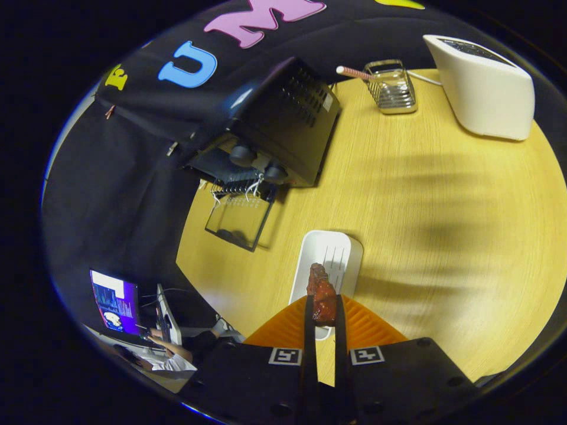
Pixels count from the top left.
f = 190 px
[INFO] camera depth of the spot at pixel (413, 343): 0.050 meters.
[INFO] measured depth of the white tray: 0.260 meters.
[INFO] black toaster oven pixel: (278, 121)
